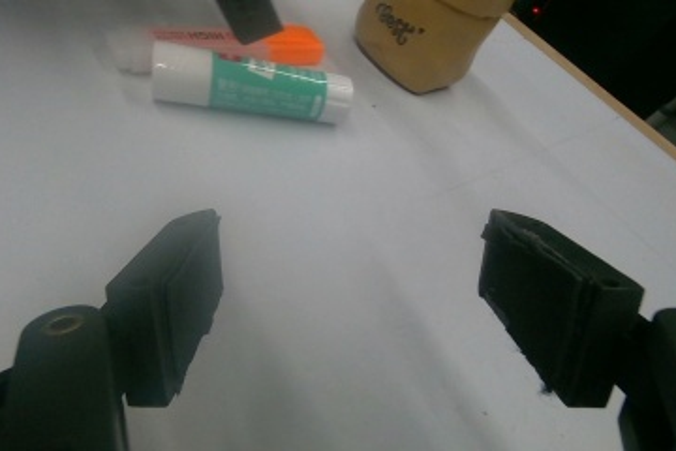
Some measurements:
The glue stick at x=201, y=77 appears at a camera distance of 18.4 cm.
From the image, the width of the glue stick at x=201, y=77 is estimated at 2.5 cm.
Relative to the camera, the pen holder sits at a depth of 24.7 cm.
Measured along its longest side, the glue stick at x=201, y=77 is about 9.5 cm.
